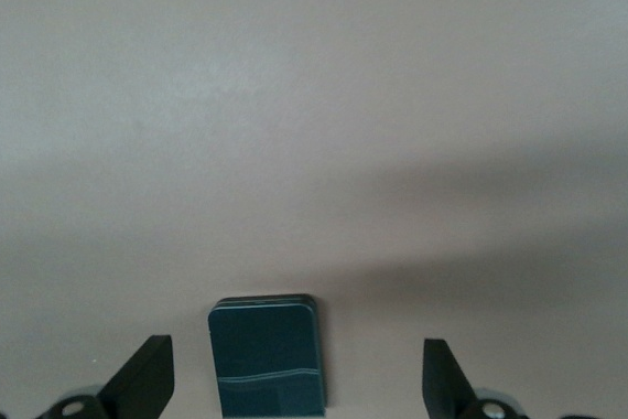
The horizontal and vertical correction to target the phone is 0.03 metres left and 0.06 metres down.
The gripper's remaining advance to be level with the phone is 0.11 metres.
